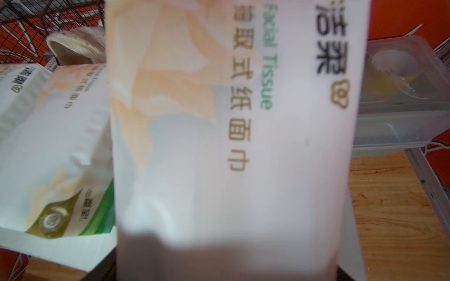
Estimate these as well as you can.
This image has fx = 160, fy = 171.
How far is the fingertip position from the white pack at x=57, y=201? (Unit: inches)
4.1 inches away.
